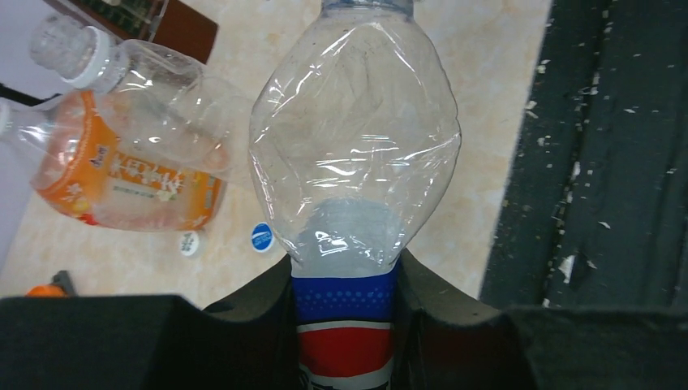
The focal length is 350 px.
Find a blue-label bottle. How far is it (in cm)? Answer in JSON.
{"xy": [354, 153], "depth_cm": 8.9}
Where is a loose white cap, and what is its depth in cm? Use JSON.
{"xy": [190, 244], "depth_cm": 37.0}
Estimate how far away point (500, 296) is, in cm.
24.2
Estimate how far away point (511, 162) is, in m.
0.256
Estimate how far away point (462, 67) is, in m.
0.288
